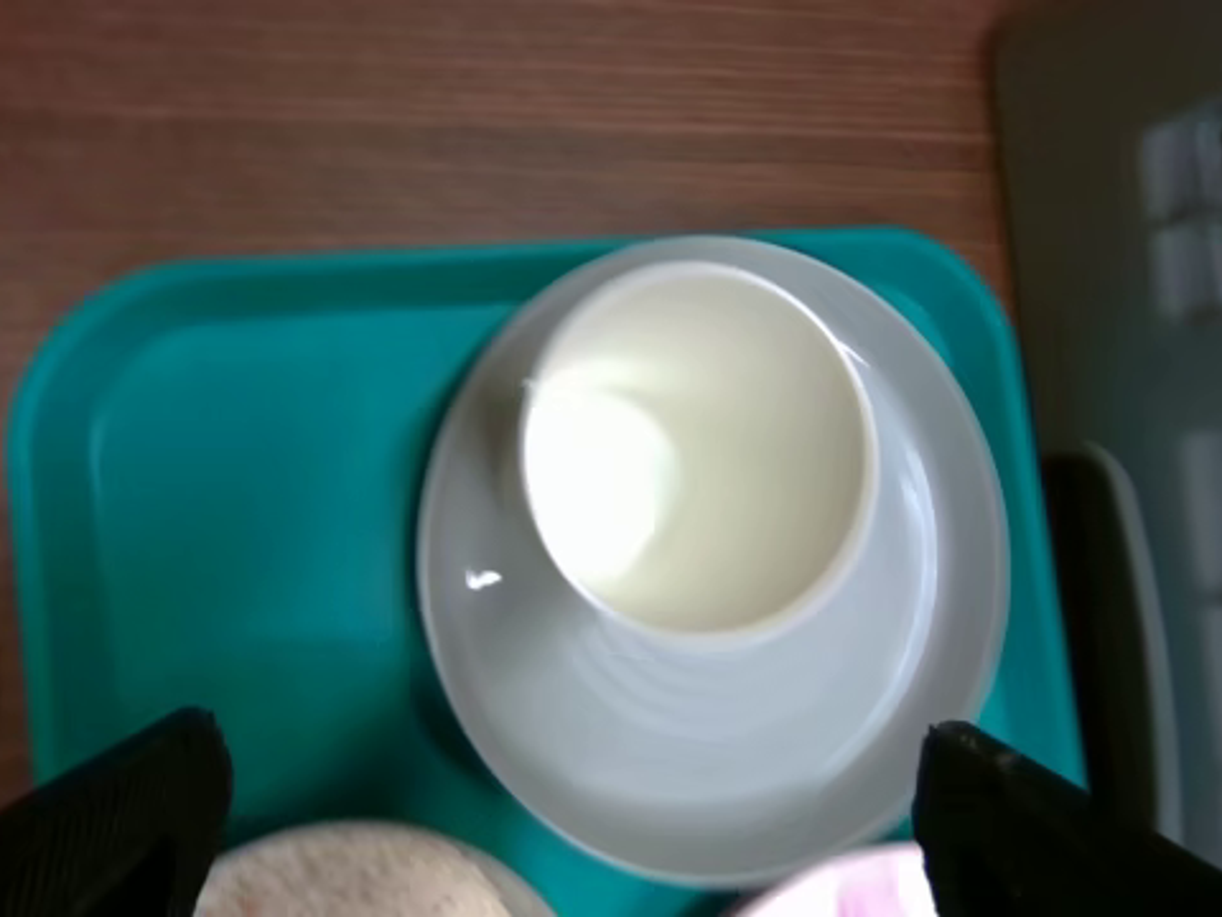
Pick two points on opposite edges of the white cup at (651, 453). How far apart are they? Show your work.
True size: about 7.5 cm
Opposite edges: (520, 453), (874, 453)
Size in the image = 874 - 520 = 354 px
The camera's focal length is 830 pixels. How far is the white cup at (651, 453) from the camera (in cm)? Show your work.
Distance = focal length * true size / size in the image = 830 * 7.5 / 354 = 17.6 cm
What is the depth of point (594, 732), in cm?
24.2
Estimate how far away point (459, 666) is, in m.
0.226
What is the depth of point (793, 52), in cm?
29.0
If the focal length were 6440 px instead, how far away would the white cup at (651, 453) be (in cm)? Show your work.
Distance = focal length * true size / size in the image = 6440 * 7.5 / 354 = 136.4 cm
